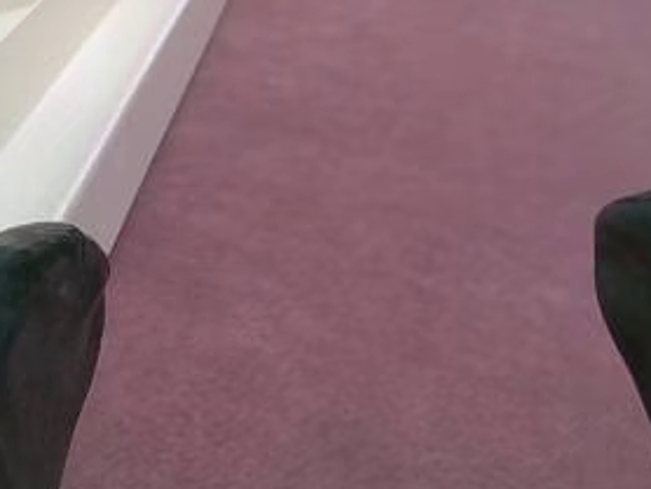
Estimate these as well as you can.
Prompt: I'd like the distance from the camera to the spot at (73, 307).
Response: The distance between the lens and the spot at (73, 307) is 3.6 inches.

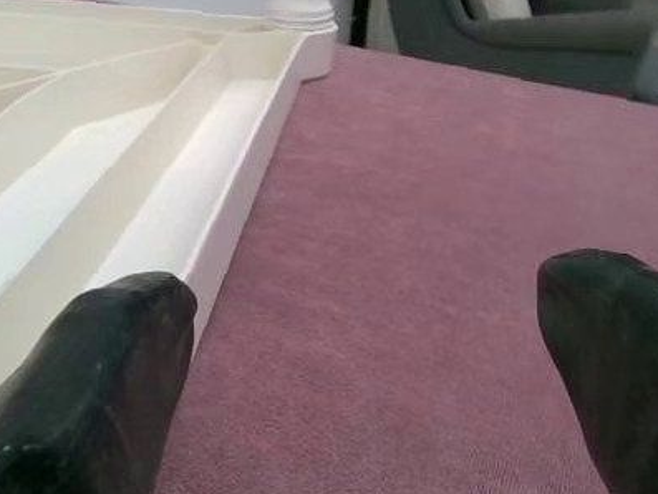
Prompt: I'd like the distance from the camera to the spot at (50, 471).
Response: The distance between the lens and the spot at (50, 471) is 2.4 inches.

